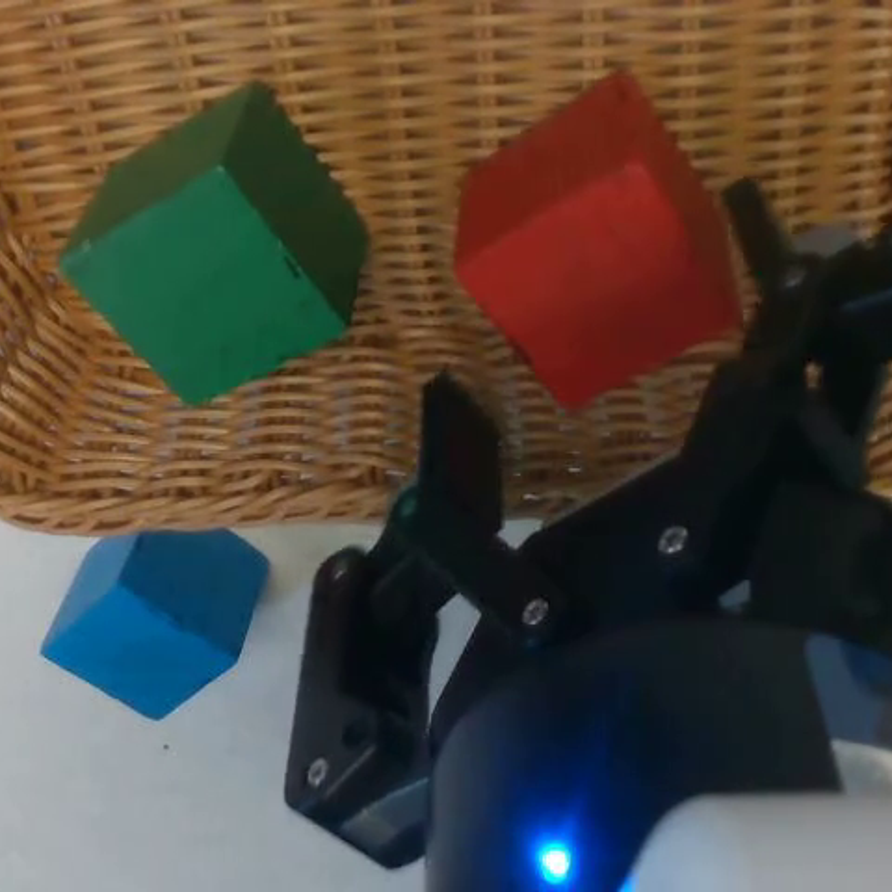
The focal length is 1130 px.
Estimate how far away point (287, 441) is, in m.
0.323
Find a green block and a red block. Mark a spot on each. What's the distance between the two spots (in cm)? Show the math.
Green block: pixel (216, 246), depth ≈ 25.8 cm
Red block: pixel (591, 251), depth ≈ 25.0 cm
Offset across the image ≈ 8.5 cm
Depth offset = 25.8 − 25.0 = 0.8 cm
Straight-line distance = √(offset across the image² + depth offset²) = √(8.5² + 0.8²) = 8.5 cm
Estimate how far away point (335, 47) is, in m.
0.280
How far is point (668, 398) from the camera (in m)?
0.315
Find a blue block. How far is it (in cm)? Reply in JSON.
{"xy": [155, 614], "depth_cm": 36.4}
